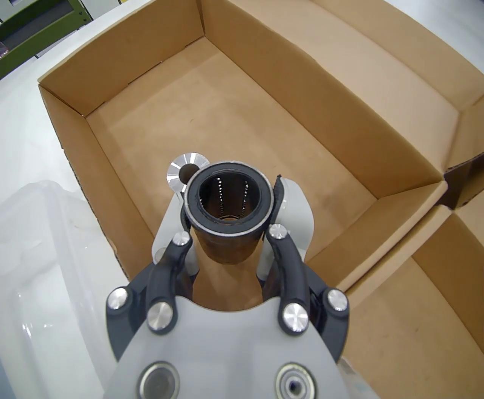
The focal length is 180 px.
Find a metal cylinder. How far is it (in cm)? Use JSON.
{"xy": [231, 234], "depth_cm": 9.2}
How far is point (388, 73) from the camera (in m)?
0.18
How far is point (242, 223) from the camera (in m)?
0.10
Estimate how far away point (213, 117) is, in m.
0.21
